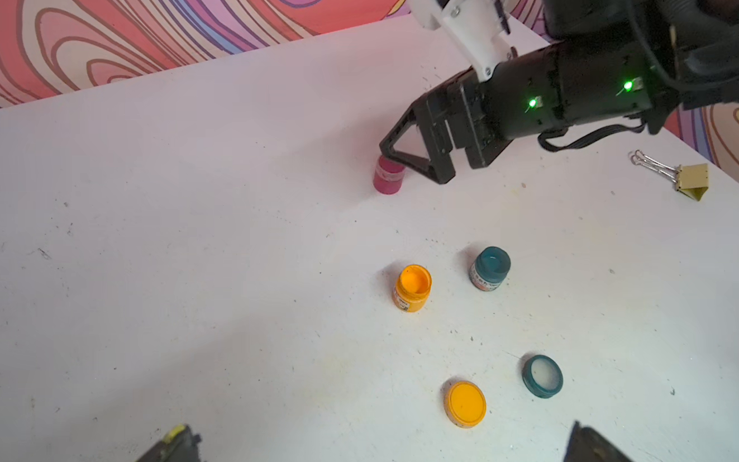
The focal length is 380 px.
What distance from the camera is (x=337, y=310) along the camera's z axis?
13.68 inches

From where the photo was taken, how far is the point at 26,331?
304 millimetres

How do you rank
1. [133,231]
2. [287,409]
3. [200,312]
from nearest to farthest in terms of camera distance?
[287,409] → [200,312] → [133,231]

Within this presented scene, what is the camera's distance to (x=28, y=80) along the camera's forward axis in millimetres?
439

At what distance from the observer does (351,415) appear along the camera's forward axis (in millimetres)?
299

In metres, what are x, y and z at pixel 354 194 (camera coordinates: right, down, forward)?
(-0.016, -0.039, 0.428)

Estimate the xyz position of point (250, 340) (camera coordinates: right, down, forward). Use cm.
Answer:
(-10.1, 8.7, 32.2)

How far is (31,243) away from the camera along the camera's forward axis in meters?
0.345

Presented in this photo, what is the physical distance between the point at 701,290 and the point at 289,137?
1.660 feet

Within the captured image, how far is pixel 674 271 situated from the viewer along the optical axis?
0.427 m

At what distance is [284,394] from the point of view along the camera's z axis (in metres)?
0.302

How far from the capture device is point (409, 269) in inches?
13.75

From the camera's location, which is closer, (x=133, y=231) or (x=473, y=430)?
(x=473, y=430)

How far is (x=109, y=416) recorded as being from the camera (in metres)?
0.279

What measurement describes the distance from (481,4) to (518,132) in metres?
0.093

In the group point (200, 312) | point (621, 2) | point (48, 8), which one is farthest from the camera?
point (48, 8)

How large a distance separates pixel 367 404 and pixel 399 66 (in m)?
0.466

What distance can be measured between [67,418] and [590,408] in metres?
0.417

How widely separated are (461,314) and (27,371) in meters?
0.355

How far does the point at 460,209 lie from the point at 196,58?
41.3cm

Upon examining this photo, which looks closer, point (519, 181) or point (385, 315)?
point (385, 315)

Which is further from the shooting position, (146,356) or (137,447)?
(146,356)

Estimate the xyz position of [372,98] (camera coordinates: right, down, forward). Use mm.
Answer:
(5, -175, 530)
